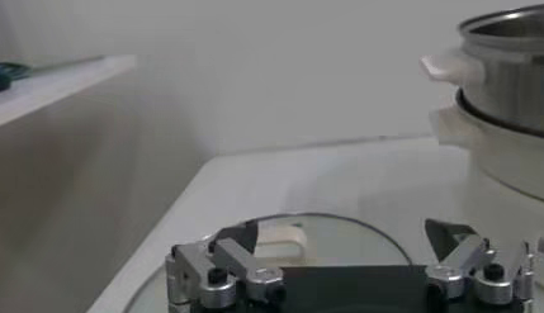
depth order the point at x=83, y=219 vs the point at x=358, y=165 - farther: the point at x=83, y=219
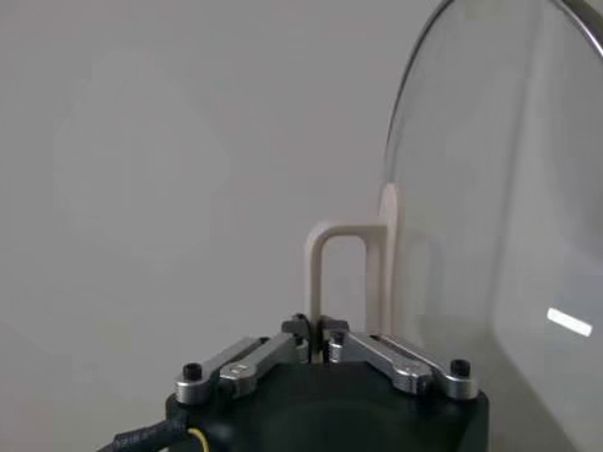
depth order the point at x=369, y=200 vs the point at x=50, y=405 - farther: the point at x=50, y=405
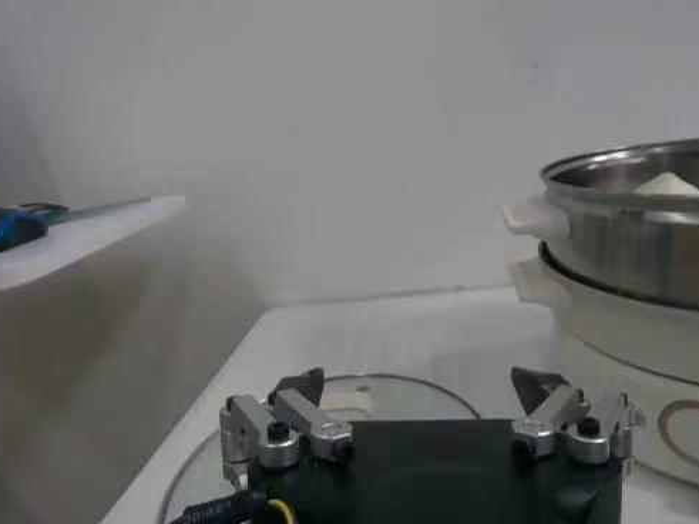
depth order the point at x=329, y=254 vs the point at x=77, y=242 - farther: the point at x=329, y=254
